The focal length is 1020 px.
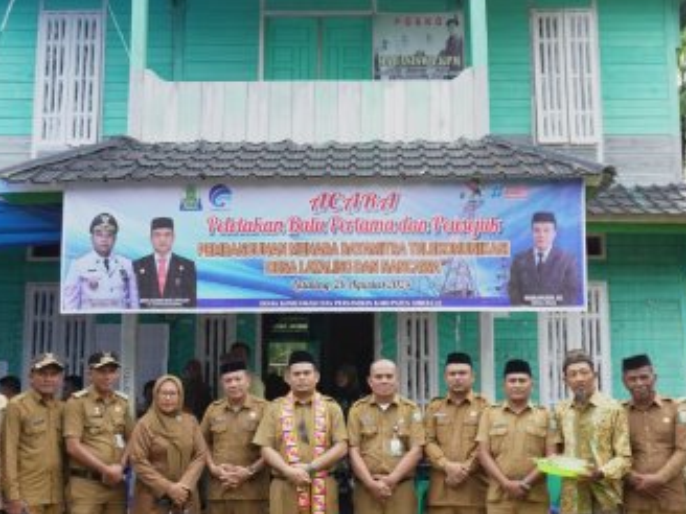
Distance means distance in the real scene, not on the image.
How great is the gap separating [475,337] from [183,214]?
3.63 meters

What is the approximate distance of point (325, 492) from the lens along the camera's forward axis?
6.13 metres

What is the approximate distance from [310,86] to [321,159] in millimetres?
1099

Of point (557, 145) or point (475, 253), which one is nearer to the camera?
point (475, 253)

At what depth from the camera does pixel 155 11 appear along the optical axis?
433 inches

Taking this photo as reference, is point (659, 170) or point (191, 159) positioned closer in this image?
point (191, 159)

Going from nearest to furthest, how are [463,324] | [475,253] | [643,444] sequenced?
[643,444]
[475,253]
[463,324]

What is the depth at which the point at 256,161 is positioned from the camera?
833 cm

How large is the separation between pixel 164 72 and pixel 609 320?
538 cm

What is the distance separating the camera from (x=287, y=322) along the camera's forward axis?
37.4 feet

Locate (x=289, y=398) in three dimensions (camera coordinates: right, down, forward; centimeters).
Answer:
(-33, 87, 631)

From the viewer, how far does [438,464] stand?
20.0ft

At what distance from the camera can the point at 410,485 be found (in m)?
6.17

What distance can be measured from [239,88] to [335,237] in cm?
187

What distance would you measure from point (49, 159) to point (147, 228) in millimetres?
1110

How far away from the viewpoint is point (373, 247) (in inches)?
318

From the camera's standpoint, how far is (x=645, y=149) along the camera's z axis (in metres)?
10.7

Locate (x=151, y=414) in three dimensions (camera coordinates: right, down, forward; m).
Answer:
(-1.18, 0.98, 6.32)

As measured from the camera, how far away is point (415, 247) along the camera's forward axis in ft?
26.4

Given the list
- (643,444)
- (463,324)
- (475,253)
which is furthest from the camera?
(463,324)

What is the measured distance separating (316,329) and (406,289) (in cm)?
356

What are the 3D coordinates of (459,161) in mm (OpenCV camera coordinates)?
(942, -770, 8207)

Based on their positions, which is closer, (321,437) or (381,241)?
(321,437)
